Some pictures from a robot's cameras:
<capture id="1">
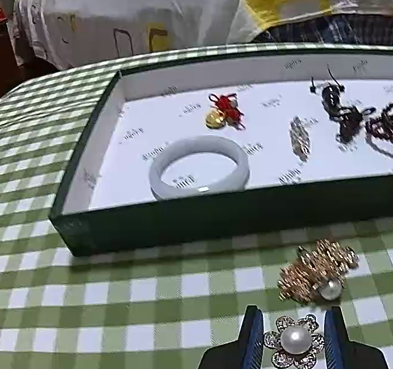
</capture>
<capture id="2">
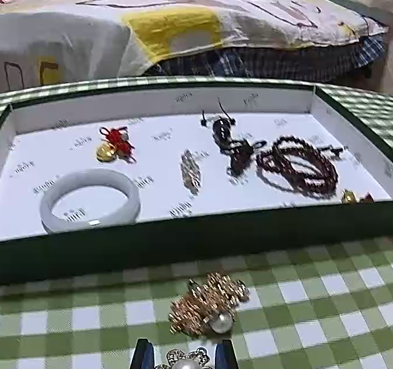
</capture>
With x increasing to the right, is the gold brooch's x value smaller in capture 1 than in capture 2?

no

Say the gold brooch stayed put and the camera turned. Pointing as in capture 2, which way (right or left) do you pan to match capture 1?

left

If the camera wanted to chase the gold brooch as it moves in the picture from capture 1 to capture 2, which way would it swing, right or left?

left

